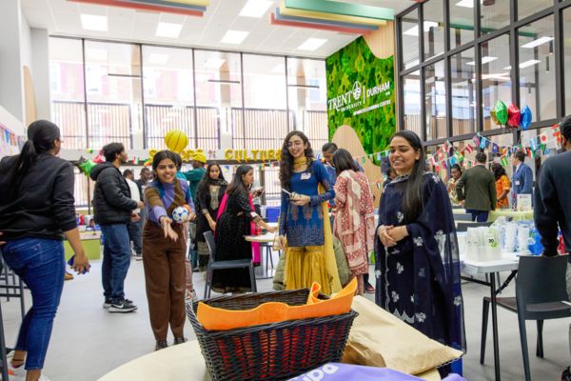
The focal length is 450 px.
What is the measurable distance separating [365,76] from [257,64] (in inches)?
133

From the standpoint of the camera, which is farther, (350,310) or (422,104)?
(422,104)

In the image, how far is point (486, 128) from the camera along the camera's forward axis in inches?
320

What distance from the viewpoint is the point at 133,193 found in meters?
6.52

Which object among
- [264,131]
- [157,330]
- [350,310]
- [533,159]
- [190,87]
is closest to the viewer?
[350,310]

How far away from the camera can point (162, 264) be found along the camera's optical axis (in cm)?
309

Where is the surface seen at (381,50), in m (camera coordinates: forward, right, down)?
(10.66, 2.26, -3.32)

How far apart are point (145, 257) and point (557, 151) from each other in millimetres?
5974

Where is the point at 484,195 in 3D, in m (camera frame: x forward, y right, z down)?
(6.18, 2.73, 0.07)

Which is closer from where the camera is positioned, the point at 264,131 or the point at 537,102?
the point at 537,102

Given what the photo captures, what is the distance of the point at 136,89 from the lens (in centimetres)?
1177

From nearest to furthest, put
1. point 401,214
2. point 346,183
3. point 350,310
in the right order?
point 350,310
point 401,214
point 346,183

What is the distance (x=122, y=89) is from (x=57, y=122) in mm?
2005

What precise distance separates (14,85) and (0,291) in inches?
153

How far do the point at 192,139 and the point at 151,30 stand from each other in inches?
235

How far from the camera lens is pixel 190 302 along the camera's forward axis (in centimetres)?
94

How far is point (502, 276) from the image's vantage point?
5.25 m

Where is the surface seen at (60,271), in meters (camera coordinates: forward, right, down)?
(2.57, -1.28, 0.46)

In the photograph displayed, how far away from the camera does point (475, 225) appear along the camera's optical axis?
397 cm

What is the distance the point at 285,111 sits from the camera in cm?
1326

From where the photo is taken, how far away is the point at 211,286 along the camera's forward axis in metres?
4.43

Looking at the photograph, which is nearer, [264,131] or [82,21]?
[82,21]

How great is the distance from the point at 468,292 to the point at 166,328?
307cm
